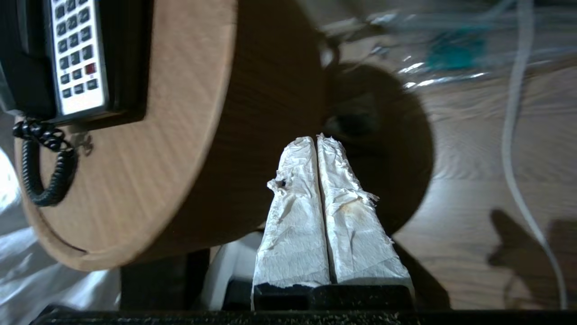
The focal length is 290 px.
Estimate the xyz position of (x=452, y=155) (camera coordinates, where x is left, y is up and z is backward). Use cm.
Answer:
(-36.4, 2.2, -64.5)

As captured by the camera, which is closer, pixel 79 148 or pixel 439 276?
pixel 79 148

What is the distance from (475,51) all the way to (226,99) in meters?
0.54

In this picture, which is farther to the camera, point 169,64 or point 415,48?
point 415,48

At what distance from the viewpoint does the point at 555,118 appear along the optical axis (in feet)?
1.77

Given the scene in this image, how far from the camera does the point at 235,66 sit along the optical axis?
7.92 inches

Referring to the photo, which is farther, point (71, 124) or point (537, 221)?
point (537, 221)

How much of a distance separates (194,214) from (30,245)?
20.79 inches

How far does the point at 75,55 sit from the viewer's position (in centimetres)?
24.3

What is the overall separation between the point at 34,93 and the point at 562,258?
836mm

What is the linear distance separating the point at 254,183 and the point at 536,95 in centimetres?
61.3

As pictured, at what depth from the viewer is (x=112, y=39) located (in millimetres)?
230

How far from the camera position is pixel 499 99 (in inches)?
23.46

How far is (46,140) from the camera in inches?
10.86

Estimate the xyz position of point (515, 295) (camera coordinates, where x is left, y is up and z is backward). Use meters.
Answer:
(-0.460, -0.265, -0.584)

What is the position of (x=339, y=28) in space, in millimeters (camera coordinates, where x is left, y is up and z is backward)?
(-129, 358, -755)

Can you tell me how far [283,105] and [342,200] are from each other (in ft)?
0.60

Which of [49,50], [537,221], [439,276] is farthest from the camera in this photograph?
[439,276]

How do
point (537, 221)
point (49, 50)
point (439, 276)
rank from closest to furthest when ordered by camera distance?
1. point (49, 50)
2. point (537, 221)
3. point (439, 276)

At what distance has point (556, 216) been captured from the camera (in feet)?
1.79

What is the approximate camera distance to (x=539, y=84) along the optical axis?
0.56m

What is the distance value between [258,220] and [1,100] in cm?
26.5

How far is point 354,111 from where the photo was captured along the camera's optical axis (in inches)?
30.31
